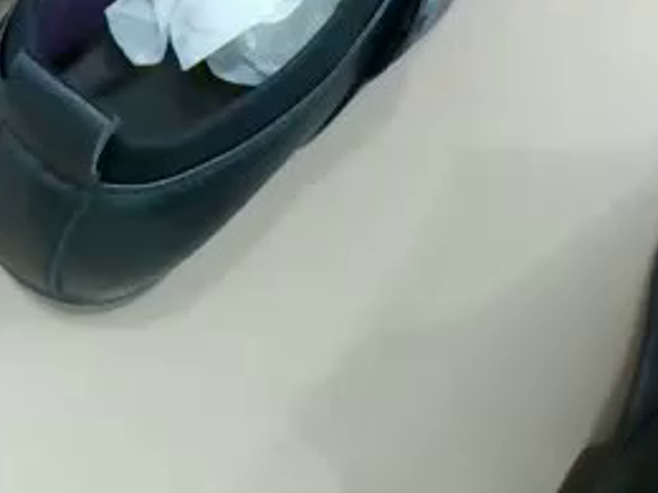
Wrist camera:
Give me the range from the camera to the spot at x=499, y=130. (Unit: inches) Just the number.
12.3

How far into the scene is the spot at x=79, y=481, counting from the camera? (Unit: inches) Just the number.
9.5

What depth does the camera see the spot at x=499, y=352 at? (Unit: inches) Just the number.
11.4

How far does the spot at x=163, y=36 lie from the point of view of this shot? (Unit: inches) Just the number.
9.0

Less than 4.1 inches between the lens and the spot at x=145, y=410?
No

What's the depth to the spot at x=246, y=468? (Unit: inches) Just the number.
10.1

